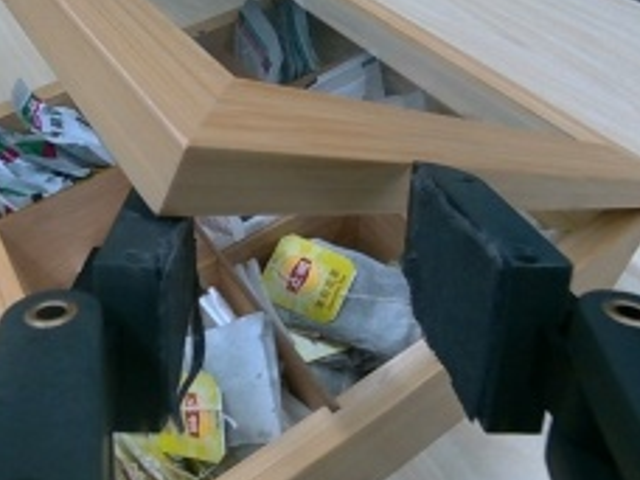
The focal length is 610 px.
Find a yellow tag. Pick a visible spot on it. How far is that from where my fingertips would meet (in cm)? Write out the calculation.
Where the fingertips would meet: pixel (296, 203), depth ≈ 11.2 cm
Yellow tag: pixel (310, 273), depth ≈ 23.5 cm
Ahead = object depth - fingertip depth = 23.5 - 11.2 = 12.3 cm
Right of the fingertips ≈ 1.5 cm
Down from the fingertips ≈ 3.4 cm
Straight-line distance = sqrt(ahead^2 + right^2 + down^2) = sqrt(12.3^2 + 1.5^2 + 3.4^2) = 12.8 cm
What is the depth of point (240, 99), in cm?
9.2
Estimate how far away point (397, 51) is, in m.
0.31
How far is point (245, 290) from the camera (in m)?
0.22
